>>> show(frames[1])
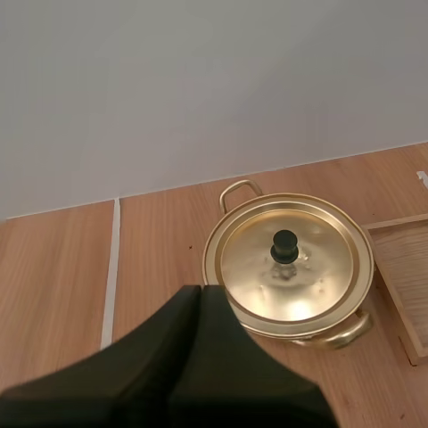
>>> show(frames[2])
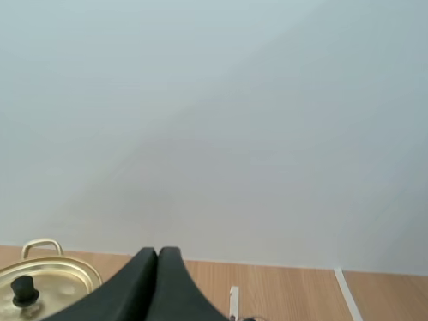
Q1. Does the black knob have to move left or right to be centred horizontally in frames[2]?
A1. right

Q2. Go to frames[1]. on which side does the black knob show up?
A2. right

